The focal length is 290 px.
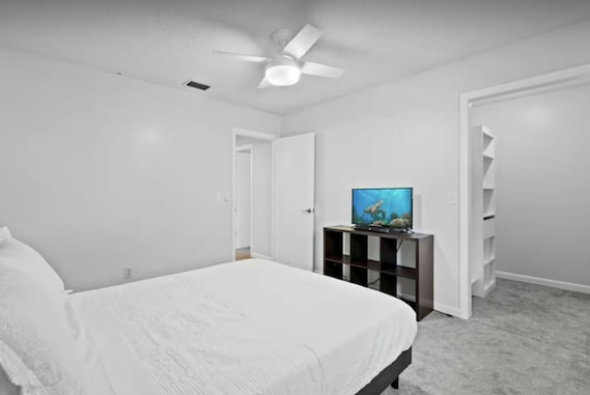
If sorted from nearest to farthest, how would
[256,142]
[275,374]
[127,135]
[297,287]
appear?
[275,374], [297,287], [127,135], [256,142]

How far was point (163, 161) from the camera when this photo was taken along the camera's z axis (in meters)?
3.47

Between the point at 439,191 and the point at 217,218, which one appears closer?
the point at 439,191

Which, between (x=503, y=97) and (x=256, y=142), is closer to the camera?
(x=503, y=97)

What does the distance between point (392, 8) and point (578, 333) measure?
10.4 feet

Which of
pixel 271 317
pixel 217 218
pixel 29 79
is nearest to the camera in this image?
pixel 271 317

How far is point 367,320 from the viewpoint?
152cm

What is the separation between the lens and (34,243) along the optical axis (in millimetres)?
2608

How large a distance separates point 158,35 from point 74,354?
7.76 feet

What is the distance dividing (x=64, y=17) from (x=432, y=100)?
3405 mm

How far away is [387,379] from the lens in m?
1.61

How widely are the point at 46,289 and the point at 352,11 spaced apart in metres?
2.41

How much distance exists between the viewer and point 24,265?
1.34 m

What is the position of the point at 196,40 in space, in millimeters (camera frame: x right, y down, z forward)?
(-848, -1348, 2412)

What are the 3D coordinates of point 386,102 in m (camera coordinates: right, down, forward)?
(1.11, -1.17, 3.55)

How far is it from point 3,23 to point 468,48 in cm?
389

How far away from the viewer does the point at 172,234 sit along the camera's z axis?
3.56 meters

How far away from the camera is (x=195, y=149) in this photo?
3.77 meters

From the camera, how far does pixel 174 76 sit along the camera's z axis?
3.16m

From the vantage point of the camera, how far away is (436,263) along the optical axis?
3.22 meters

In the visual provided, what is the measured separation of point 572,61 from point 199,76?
340 centimetres

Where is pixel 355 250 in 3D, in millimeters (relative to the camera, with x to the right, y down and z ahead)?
(743, 653, 3649)

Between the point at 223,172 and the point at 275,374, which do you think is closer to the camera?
the point at 275,374
